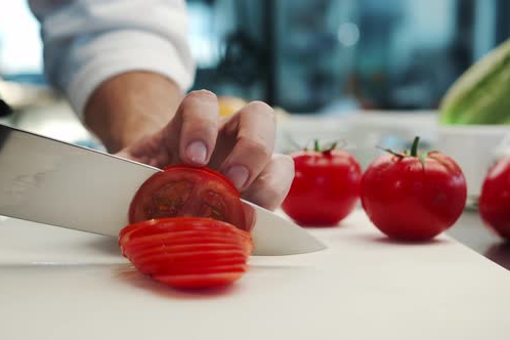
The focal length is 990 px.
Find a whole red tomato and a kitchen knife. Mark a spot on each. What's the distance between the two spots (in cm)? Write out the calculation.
Whole red tomato: at (414, 194), depth ≈ 58.9 cm
Kitchen knife: at (65, 184), depth ≈ 56.5 cm
Offset across the image ≈ 20.5 cm
Depth offset = 58.9 − 56.5 = 2.4 cm
Distance = √(offset across the image² + depth offset²) = √(20.5² + 2.4²) = 20.6 cm
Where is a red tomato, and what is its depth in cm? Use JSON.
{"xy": [187, 251], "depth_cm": 48.0}
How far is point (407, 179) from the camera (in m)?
0.59
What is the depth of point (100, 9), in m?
0.73
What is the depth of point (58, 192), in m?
0.57
